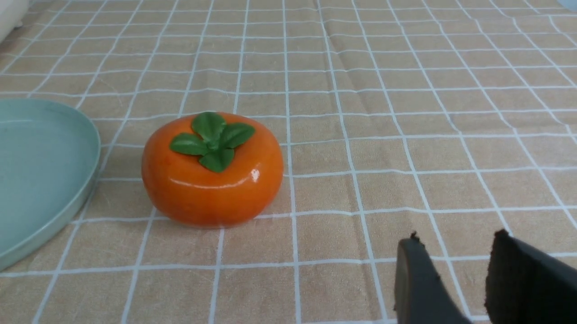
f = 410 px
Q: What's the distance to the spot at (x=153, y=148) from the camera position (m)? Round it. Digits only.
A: 0.25
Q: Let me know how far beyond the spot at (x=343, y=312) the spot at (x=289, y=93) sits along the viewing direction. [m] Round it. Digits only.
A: 0.17
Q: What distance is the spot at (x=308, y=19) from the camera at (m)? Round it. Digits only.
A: 0.52
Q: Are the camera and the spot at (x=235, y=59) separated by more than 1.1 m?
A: no
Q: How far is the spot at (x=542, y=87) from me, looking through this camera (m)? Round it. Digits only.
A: 0.40
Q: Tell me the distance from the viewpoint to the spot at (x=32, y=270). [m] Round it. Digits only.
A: 0.25
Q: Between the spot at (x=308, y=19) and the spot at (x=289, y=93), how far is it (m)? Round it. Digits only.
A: 0.17
